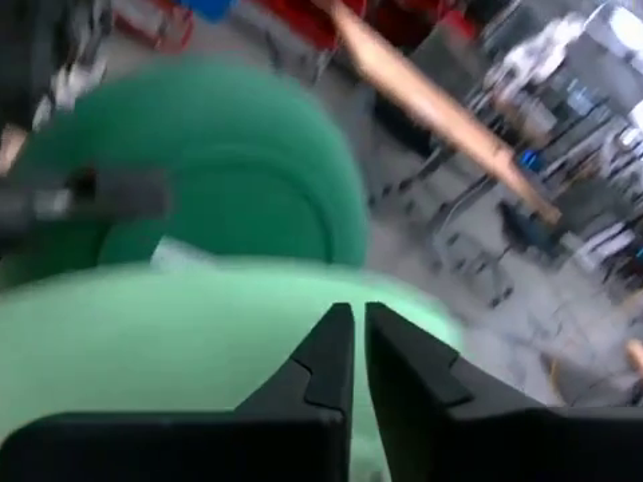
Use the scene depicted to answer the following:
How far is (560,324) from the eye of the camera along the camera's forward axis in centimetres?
379.8

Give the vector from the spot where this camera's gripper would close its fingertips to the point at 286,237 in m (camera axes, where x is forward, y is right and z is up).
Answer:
(0.100, -0.026, 0.021)

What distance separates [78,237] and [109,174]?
34mm

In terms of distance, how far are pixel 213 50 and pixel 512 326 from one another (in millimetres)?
2847

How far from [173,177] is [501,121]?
357.9 centimetres

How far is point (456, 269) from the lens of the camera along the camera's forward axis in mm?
3235

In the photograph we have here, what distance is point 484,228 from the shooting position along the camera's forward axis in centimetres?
379.0

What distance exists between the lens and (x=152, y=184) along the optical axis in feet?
0.570

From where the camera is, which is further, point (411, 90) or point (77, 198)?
point (411, 90)

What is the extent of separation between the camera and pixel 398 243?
9.574 feet

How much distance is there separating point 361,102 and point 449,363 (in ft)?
8.682

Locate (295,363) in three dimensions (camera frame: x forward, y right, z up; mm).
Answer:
(71, -4, -20)

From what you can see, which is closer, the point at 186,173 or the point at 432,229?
the point at 186,173

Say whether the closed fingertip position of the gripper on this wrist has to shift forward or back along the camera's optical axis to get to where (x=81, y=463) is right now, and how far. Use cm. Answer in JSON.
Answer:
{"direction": "back", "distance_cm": 7.4}

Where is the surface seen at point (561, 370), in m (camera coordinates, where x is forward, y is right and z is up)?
(3.247, 1.796, -0.967)

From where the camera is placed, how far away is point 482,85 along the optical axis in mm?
3160

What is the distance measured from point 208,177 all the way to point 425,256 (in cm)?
296.4

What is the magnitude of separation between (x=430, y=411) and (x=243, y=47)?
133.71 inches

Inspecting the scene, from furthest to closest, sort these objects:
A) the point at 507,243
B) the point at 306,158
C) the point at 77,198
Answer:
the point at 507,243
the point at 306,158
the point at 77,198

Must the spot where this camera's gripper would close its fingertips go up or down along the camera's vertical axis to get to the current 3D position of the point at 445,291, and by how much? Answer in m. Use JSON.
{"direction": "down", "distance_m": 0.315}

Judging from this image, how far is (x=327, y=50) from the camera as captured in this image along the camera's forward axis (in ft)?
11.043

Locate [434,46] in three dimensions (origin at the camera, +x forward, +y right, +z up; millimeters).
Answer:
(2973, 772, 1333)

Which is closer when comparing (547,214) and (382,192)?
(547,214)

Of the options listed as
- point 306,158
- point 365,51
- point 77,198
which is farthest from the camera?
point 365,51

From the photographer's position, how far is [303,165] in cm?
20.1

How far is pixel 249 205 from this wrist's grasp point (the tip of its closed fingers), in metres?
0.106

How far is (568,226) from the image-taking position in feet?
10.191
